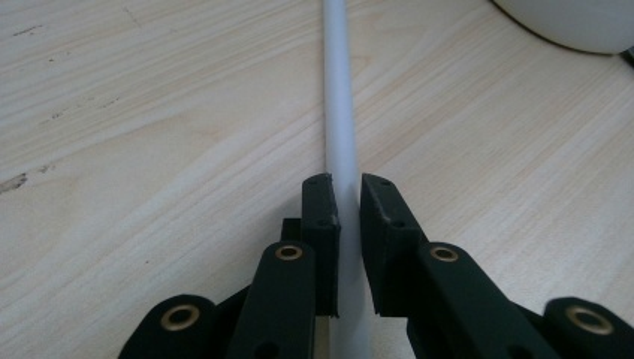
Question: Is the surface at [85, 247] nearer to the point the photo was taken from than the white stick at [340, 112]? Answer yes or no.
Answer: Yes.

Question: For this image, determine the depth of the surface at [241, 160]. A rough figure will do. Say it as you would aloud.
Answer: Thirteen centimetres.

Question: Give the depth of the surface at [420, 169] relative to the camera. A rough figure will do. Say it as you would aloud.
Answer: Thirteen centimetres.

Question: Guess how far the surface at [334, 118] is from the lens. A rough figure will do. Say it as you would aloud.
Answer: Thirteen centimetres.

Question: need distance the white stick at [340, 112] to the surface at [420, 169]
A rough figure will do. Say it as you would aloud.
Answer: Four centimetres.

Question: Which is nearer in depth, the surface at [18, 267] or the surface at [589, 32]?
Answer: The surface at [18, 267].

